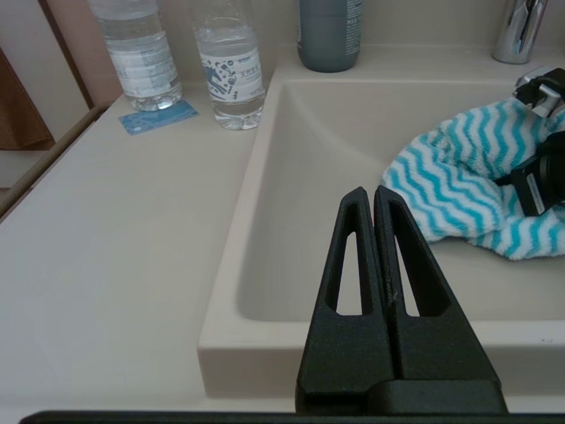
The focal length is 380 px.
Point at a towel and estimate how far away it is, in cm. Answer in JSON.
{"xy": [459, 177], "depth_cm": 37.2}
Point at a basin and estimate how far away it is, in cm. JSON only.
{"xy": [325, 147], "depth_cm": 45.8}
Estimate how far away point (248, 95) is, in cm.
43.0
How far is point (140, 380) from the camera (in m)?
0.24
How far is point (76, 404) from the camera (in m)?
0.23
